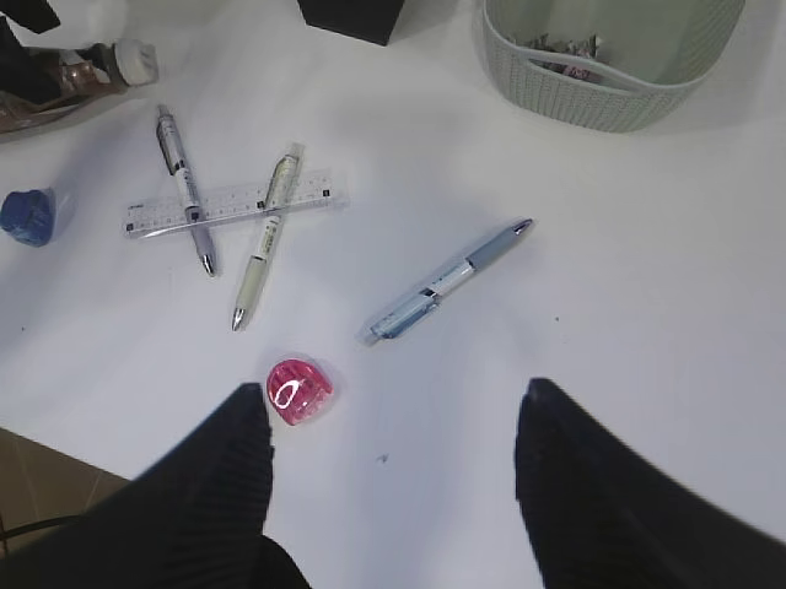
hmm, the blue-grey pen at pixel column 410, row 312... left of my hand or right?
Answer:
right
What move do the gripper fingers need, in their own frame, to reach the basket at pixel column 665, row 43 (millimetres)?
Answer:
right by 214 mm / up by 40 mm / forward by 380 mm
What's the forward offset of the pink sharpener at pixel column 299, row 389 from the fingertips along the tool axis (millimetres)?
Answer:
about 239 mm
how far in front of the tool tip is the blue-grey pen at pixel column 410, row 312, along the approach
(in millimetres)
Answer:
about 271 mm
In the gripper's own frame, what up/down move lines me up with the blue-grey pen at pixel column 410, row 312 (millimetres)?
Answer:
down by 127 mm
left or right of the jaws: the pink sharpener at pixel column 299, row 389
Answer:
left
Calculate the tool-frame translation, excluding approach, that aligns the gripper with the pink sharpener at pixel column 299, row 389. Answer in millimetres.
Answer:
left by 57 mm / down by 167 mm
